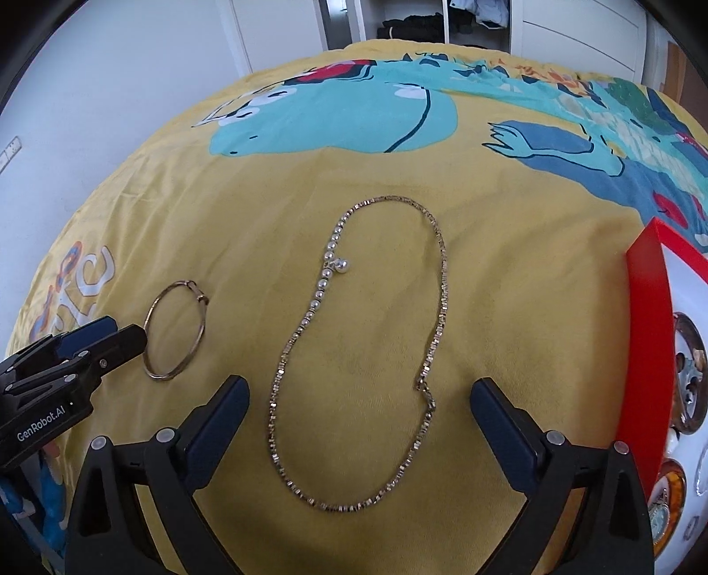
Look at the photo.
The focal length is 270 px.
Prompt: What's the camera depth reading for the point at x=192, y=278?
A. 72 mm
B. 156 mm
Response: B

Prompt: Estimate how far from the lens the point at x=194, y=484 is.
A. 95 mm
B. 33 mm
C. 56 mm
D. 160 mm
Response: C

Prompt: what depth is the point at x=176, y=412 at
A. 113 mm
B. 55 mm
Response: A

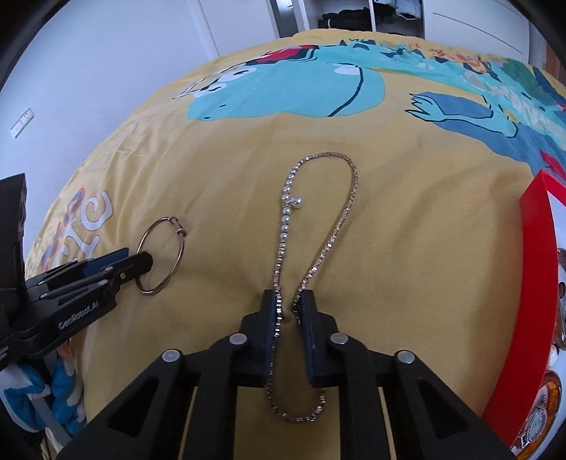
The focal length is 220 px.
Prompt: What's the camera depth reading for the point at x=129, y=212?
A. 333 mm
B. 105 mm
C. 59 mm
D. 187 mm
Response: D

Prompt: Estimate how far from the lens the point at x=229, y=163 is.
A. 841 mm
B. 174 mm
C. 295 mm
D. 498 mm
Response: B

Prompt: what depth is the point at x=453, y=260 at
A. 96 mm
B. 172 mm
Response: A

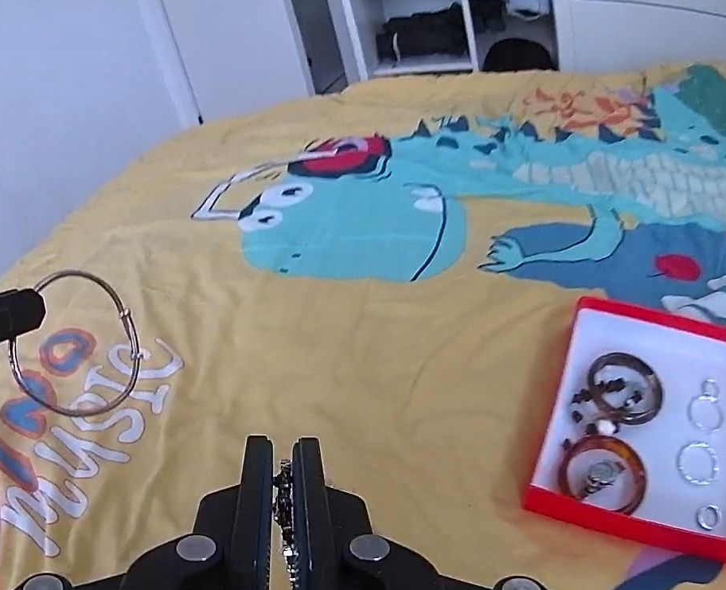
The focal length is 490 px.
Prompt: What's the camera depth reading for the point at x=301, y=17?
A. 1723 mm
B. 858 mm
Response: A

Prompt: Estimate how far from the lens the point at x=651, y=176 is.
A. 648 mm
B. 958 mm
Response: A

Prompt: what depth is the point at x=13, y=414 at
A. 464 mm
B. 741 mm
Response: A

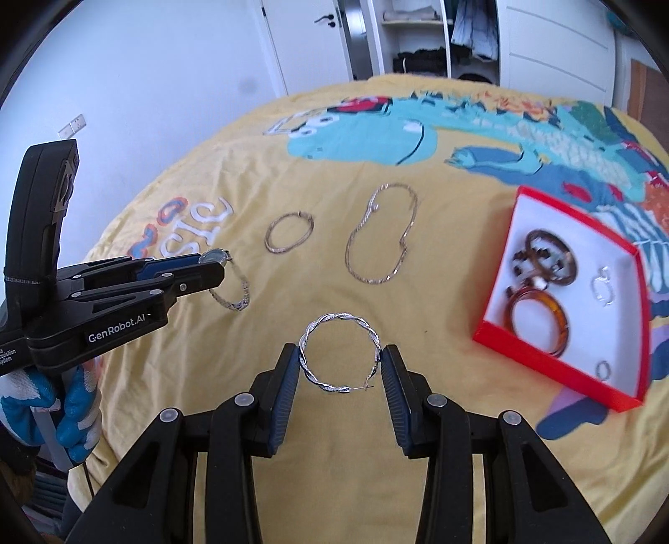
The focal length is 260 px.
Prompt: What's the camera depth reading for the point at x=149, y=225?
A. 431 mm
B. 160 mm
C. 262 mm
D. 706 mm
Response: A

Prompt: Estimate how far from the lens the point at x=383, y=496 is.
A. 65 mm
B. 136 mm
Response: B

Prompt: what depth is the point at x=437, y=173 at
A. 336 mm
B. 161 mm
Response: A

